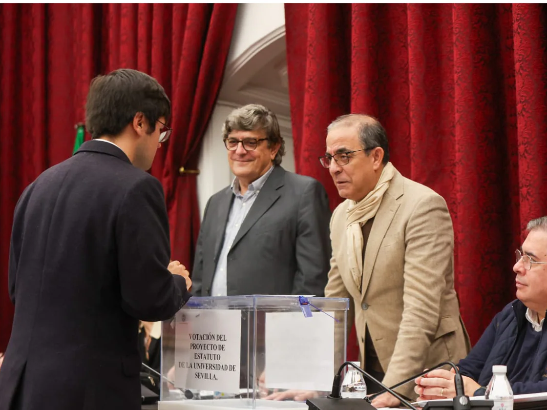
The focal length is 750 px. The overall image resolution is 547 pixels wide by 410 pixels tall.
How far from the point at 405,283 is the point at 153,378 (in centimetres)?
92

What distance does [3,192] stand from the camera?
5912mm

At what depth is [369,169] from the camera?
9.21 feet

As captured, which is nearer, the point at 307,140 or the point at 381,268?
the point at 381,268

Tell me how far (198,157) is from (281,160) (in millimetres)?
1660

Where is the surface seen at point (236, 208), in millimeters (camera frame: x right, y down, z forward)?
(-174, 17, 3485)

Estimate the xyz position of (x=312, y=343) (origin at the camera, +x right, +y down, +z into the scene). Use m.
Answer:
(0.10, 0.36, 1.96)

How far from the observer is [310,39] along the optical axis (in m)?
4.15

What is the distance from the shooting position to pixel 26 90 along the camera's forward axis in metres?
6.01

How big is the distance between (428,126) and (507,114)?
40 cm

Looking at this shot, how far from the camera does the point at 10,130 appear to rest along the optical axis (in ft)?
19.5

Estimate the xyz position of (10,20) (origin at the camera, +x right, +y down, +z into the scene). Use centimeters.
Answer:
(-209, -147, 597)

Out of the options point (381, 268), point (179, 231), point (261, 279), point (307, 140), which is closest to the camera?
point (381, 268)

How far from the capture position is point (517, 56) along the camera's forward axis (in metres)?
3.22

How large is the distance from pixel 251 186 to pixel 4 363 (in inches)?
67.5

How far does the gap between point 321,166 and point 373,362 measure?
1.53m

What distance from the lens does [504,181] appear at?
11.3 feet

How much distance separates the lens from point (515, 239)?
339cm

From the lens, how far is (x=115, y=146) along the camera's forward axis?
196 centimetres

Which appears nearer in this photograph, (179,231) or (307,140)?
(307,140)

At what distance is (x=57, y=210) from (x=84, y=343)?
33 centimetres

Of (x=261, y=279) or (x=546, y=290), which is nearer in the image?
(x=546, y=290)

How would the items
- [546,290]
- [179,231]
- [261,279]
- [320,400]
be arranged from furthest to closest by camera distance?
[179,231] > [261,279] > [546,290] > [320,400]
